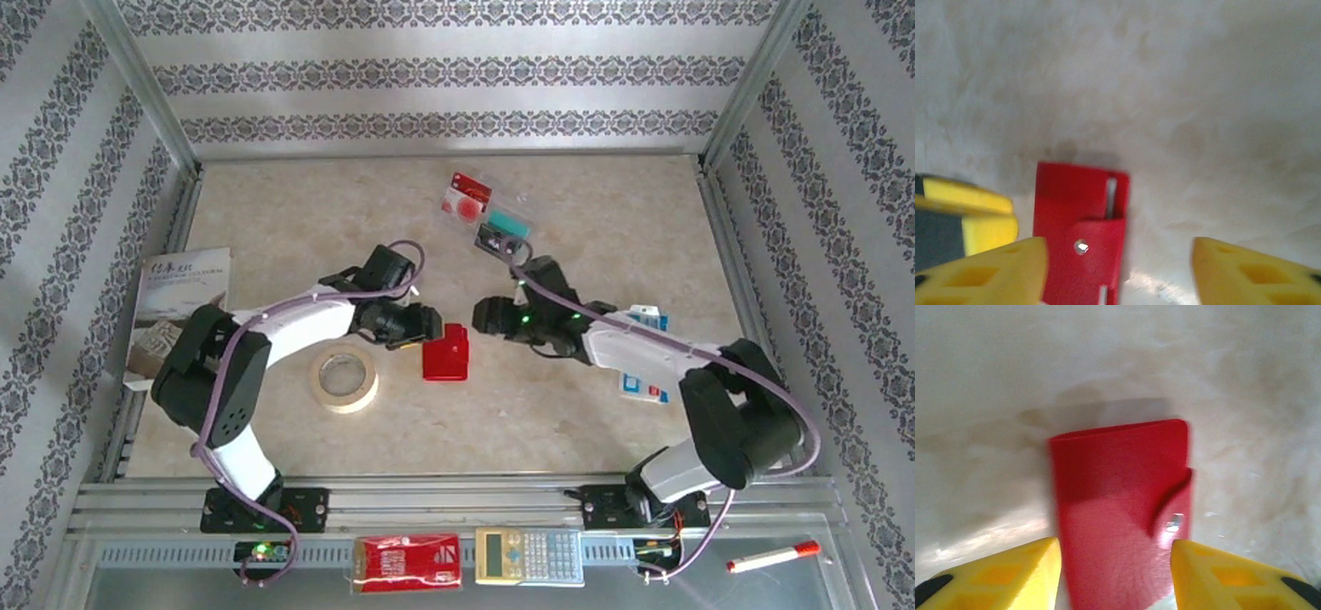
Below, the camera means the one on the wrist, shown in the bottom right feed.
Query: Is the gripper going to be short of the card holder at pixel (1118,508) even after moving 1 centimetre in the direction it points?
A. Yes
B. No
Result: A.
